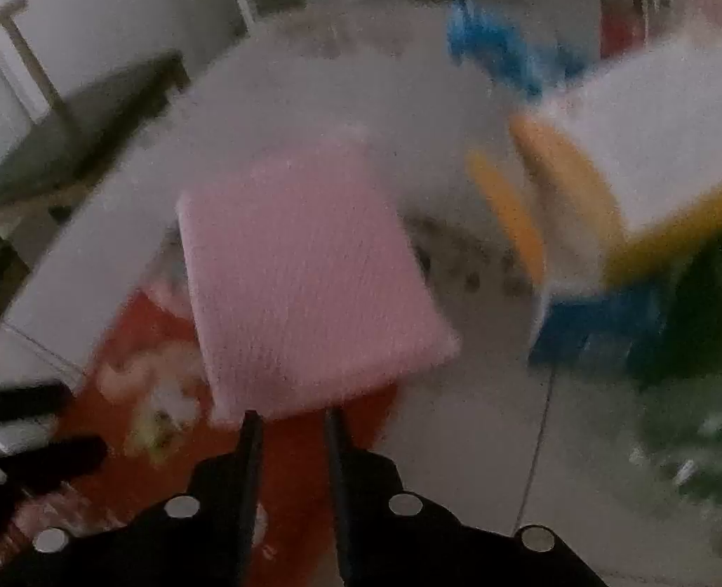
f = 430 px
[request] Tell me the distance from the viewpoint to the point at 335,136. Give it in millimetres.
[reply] 274 millimetres
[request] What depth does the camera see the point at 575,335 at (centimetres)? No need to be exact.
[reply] 14 centimetres
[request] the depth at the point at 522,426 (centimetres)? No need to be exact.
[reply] 14 centimetres
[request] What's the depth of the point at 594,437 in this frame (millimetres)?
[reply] 137 millimetres
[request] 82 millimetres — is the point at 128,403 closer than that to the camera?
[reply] nope
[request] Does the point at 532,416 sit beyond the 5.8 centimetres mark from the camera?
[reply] yep
